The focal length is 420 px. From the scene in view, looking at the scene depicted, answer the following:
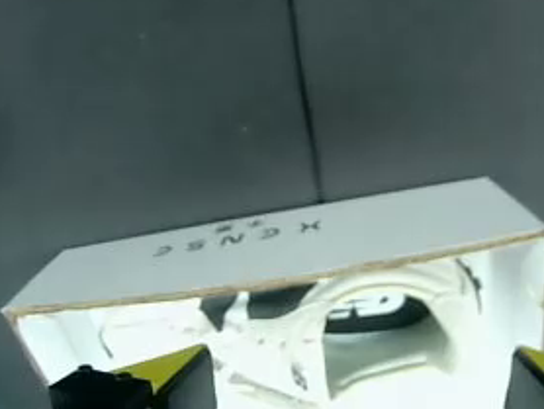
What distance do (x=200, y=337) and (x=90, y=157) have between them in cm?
16.8

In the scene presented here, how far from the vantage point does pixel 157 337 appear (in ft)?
0.934

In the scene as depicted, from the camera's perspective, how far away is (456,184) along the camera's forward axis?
11.05 inches

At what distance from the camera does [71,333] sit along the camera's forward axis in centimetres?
33.5

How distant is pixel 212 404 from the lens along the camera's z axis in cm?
11.2

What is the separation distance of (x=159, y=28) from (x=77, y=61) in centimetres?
7.7

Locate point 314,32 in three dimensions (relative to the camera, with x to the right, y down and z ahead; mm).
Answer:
(25, -117, 265)

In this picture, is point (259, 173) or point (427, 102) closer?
point (427, 102)

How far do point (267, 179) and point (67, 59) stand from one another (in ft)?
0.634

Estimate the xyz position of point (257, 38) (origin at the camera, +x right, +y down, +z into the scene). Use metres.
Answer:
(-0.014, -0.114, 0.271)

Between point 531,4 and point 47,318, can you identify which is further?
point 47,318

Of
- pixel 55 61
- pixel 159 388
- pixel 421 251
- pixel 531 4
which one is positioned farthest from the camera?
pixel 55 61

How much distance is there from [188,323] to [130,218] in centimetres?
10.8

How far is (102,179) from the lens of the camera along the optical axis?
32.2 cm

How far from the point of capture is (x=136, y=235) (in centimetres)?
33.5

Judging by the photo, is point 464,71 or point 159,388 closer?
point 159,388

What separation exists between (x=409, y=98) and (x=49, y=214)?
32.0 cm

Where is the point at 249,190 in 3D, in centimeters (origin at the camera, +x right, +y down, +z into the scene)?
(-1.7, -1.0, 30.9)

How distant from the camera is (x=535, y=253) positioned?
202mm

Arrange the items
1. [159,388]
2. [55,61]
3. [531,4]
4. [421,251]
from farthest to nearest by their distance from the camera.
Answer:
[55,61] → [531,4] → [421,251] → [159,388]

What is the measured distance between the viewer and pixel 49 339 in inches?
11.82

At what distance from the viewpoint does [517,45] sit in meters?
0.244
